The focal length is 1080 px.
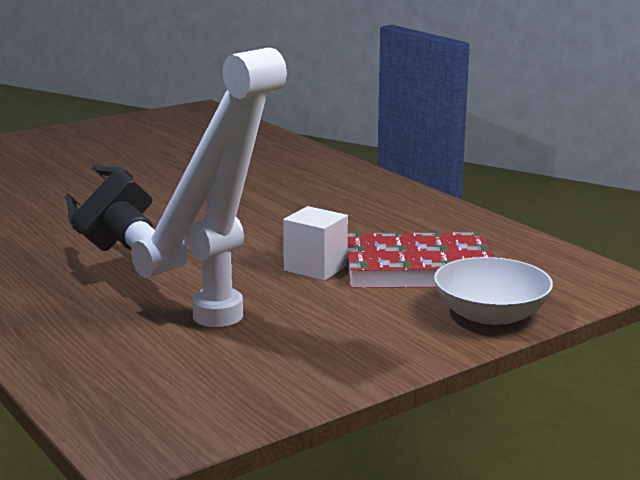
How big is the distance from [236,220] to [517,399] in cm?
125.3

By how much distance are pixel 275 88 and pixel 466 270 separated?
435 mm

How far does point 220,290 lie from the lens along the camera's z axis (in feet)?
4.821

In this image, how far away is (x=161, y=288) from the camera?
160.1 cm

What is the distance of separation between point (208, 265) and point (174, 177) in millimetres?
663

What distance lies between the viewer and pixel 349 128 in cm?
442.9

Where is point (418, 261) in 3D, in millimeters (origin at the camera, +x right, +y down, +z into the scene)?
(148, 32, 1623)

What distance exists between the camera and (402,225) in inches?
72.68

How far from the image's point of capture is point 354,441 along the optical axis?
233.4 centimetres

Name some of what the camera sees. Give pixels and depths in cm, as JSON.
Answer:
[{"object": "book", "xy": [407, 257], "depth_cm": 163.7}]

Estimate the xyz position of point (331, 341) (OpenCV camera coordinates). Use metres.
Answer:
(0.015, 0.136, 1.441)

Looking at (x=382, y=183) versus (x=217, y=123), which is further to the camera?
(x=382, y=183)

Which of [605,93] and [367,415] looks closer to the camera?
[367,415]

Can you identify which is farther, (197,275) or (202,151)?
(197,275)

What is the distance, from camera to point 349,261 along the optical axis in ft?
5.324

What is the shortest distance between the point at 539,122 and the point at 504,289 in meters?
2.542

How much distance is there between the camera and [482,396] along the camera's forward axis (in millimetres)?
2514

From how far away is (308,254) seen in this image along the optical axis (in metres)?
1.627
